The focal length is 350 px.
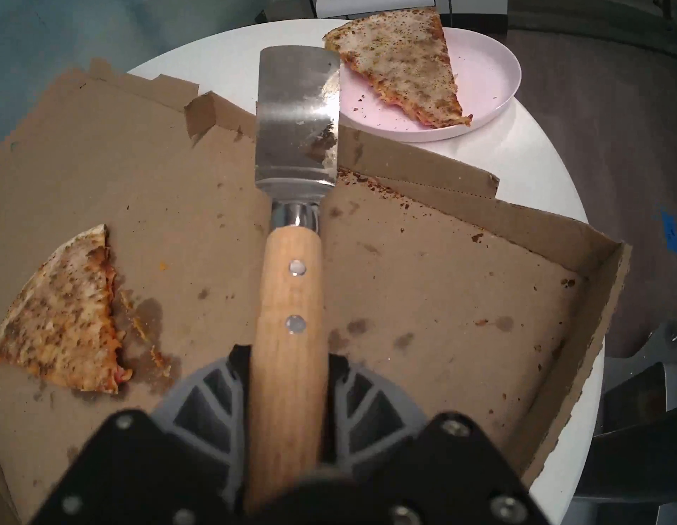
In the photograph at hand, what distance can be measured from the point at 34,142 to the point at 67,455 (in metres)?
0.586

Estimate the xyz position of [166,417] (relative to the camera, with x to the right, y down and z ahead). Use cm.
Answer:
(-4.2, 3.9, 7.8)

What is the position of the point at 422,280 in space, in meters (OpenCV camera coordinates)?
(0.056, 0.012, 0.231)

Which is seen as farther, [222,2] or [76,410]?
[222,2]

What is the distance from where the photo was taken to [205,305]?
0.821 feet

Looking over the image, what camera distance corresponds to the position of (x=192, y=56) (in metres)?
0.535

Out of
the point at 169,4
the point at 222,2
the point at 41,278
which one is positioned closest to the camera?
the point at 41,278

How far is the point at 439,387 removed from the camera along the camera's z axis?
7.67 inches

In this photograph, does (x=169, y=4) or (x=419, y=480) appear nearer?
(x=419, y=480)

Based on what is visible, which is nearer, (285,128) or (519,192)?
(285,128)

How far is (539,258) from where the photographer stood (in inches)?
8.74

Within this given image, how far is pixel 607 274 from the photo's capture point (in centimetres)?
18.1

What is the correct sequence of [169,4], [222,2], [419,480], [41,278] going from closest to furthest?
[419,480] < [41,278] < [169,4] < [222,2]

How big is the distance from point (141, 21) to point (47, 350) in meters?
1.009

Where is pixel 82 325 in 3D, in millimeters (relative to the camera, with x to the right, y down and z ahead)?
(-208, 52, 248)

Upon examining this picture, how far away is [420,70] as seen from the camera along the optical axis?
0.331 meters

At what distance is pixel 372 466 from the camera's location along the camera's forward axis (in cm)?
7.3

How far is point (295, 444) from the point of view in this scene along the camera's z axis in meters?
0.095

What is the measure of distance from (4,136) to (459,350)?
36.25 inches

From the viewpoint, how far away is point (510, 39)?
1.583 meters

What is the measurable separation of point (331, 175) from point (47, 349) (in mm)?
276

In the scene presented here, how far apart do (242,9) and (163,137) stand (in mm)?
1192
